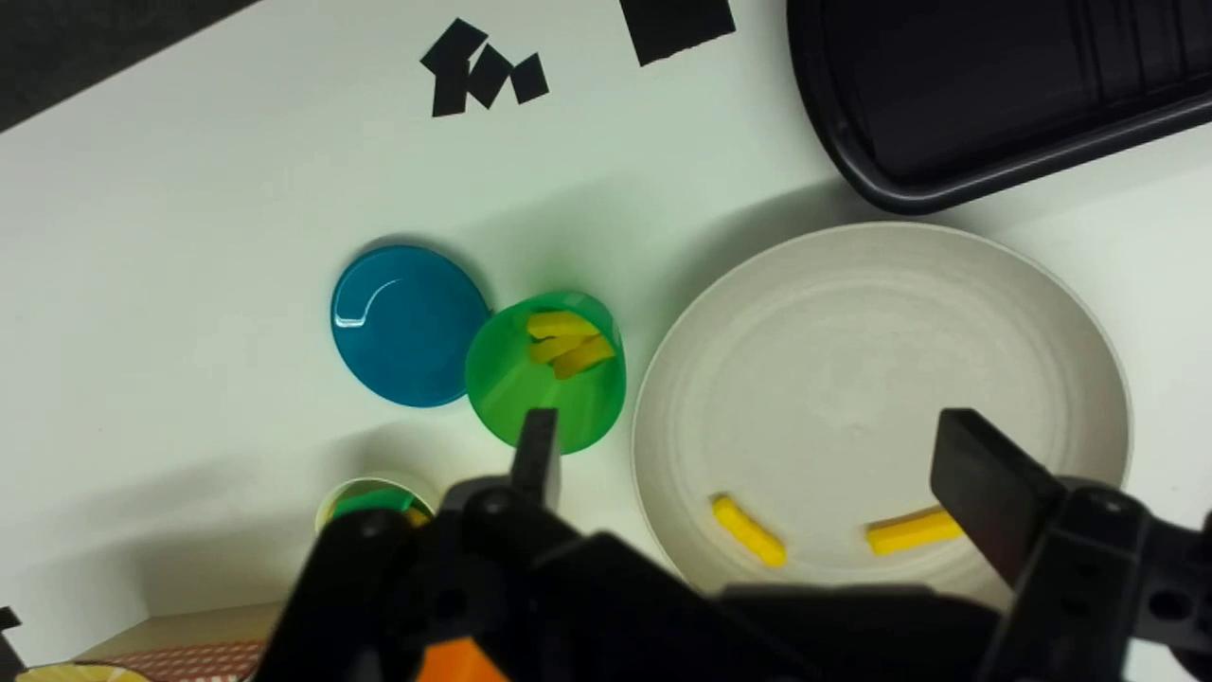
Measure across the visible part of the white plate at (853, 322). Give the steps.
True size ≈ 24.6 cm
Edges: (640, 395), (1130, 426)
Apparent size = √((1130 − 640)² + (426 − 395)²) = 491 px
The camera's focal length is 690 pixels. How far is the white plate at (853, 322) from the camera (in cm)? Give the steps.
Distance from the camera = focal length × true size ÷ apparent size = 690 × 24.6 ÷ 491 = 34.6 cm
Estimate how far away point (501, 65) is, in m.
0.36
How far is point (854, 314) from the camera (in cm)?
37.1
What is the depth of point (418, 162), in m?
0.38
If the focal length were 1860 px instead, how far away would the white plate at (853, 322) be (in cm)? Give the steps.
Distance from the camera = focal length × true size ÷ apparent size = 1860 × 24.6 ÷ 491 = 93.2 cm
